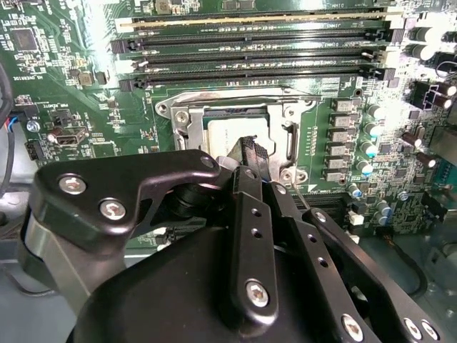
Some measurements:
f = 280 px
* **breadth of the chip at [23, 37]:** 1.2 cm
